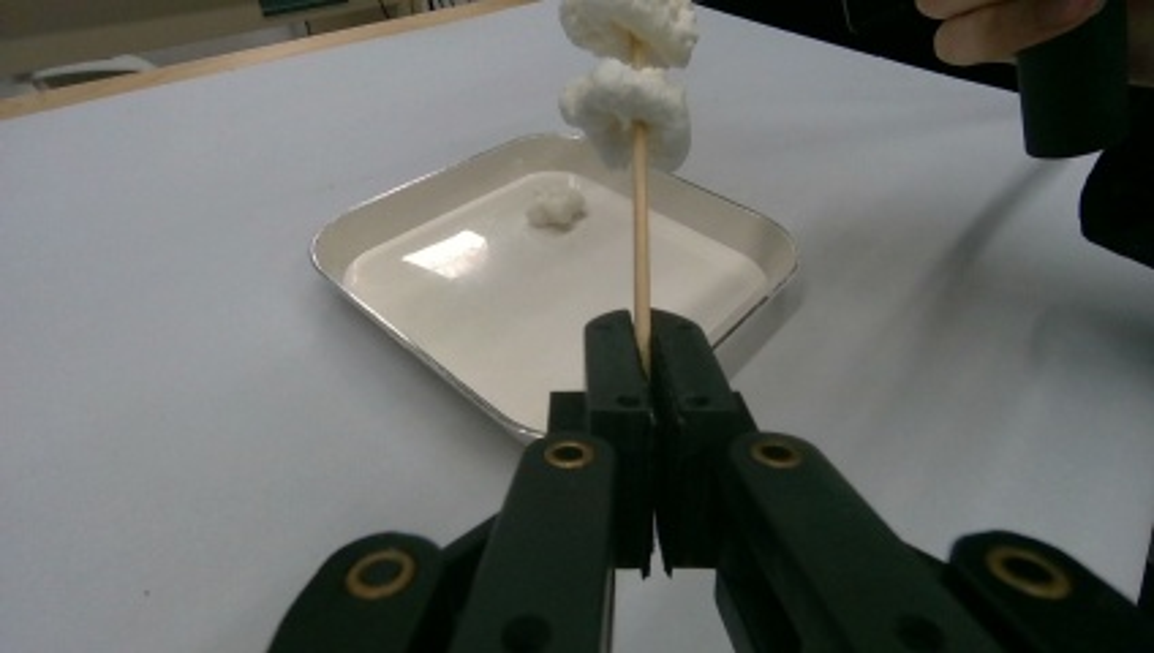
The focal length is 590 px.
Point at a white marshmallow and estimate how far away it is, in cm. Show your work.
Location: (602, 36)
Endpoints: (567, 34), (695, 34)
Span in the image = 695 - 567 = 128 px
Actual span ≈ 3.4 cm
Distance = focal length * actual span / span in the image = 590 * 3.4 / 128 = 15.7 cm
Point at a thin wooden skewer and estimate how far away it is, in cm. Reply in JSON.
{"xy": [643, 327], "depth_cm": 10.6}
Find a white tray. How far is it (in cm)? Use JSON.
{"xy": [485, 306], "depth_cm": 22.6}
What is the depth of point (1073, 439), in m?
0.194
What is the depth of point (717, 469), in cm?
7.4
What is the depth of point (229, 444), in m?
0.176
